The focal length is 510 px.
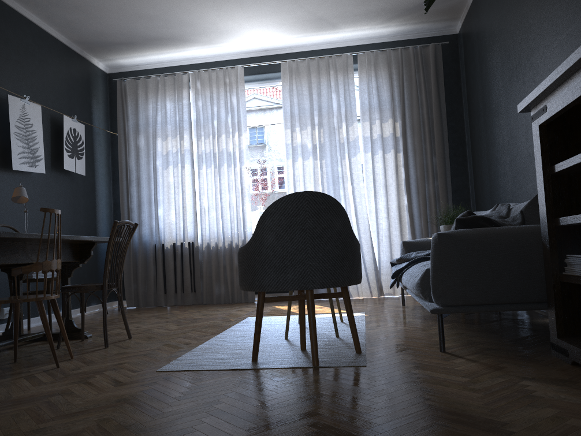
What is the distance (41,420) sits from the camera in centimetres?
176

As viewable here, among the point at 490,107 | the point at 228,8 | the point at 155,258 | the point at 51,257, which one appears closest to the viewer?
the point at 51,257

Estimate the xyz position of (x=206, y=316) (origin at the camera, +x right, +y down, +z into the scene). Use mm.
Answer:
(-779, 910, 4730)

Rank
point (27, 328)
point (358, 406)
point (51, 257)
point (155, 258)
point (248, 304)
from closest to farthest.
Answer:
1. point (358, 406)
2. point (51, 257)
3. point (27, 328)
4. point (248, 304)
5. point (155, 258)

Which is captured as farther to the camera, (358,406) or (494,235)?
(494,235)

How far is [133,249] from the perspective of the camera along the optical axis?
6170 millimetres

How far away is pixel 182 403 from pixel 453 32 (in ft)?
17.8

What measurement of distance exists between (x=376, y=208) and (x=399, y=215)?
0.26 metres

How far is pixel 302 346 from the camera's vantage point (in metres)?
2.76

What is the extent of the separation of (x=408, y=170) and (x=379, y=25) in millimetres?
1642

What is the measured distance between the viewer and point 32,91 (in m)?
4.95

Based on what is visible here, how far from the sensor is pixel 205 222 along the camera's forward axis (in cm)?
601

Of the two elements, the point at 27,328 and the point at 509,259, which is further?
the point at 27,328

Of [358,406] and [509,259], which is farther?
[509,259]

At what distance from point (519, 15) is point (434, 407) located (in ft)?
10.5

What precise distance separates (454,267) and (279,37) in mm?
4205

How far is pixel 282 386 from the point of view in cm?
203

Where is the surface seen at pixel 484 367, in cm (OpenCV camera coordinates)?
(82, 63, 215)

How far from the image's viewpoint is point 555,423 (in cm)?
145

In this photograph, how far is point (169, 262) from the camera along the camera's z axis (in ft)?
19.8

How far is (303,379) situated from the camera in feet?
6.97

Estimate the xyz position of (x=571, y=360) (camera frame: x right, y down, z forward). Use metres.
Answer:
(1.15, 0.58, 2.10)

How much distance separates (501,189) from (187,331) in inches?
116
